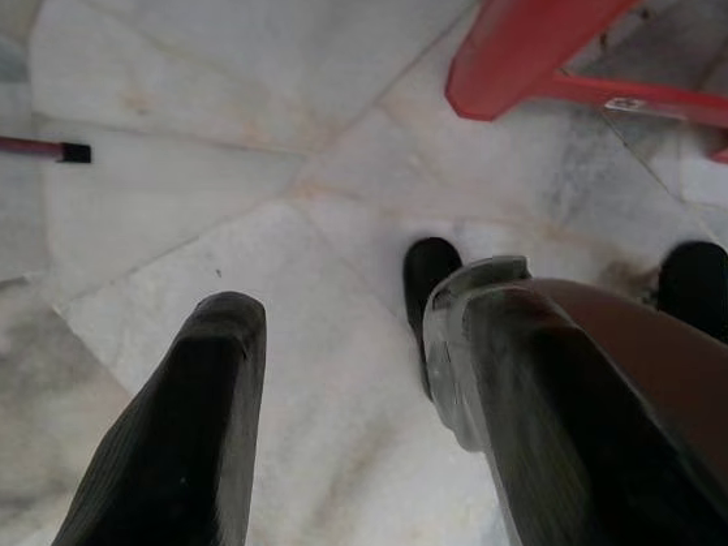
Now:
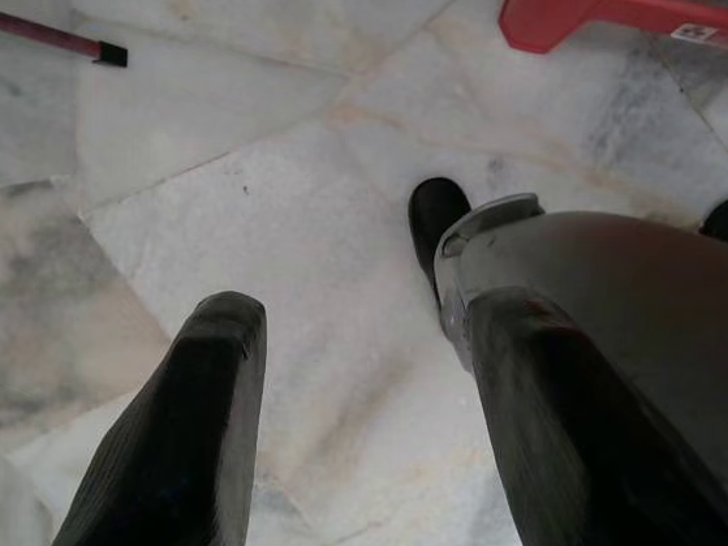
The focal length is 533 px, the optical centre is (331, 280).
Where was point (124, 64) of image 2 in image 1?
[88, 160]
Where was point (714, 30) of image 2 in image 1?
[643, 102]
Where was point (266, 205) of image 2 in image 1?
[239, 285]
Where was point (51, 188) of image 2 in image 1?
[26, 284]
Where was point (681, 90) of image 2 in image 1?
[625, 144]
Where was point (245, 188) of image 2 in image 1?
[218, 270]
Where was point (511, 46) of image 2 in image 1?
[459, 116]
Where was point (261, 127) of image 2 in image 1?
[227, 210]
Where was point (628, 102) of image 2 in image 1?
[577, 158]
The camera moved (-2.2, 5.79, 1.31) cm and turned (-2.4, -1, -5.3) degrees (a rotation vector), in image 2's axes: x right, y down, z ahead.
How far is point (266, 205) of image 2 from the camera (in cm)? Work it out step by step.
In image 1: (239, 285)
Lens distortion: small
Without the rotation = (239, 285) rotated by (2.4, 1, 5.3) degrees = (249, 255)
Shift in y = 255 - 205 = 50 px
Pixels from centre = 255 - 280 = -25 px
Depth = (focal length * move down - pixels from centre * move ahead) / shift = (533 * 5.79 - (-25) * 1.31) / 50 = (3086.07 - (-32.75)) / 50 = 3118.82 / 50 = 62.4 cm
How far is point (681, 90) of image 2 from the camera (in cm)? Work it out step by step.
In image 1: (625, 144)
Lens distortion: small
Without the rotation = (625, 144) rotated by (2.4, 1, 5.3) degrees = (653, 147)
Shift in y = 147 - 90 = 57 px
Pixels from centre = 147 - 280 = -133 px
Depth = (focal length * move down - pixels from centre * move ahead) / shift = (533 * 5.79 - (-133) * 1.31) / 57 = (3086.07 - (-174.23)) / 57 = 3260.3 / 57 = 57.2 cm
